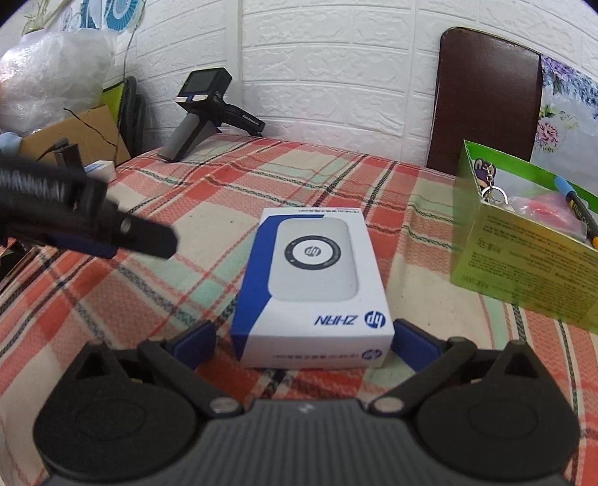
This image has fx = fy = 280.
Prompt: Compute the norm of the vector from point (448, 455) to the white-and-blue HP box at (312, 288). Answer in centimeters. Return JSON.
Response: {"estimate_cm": 10.7}

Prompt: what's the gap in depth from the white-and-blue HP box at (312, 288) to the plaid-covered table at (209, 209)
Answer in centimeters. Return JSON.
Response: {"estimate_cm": 12.1}

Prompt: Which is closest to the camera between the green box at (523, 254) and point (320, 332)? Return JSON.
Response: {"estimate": "point (320, 332)"}

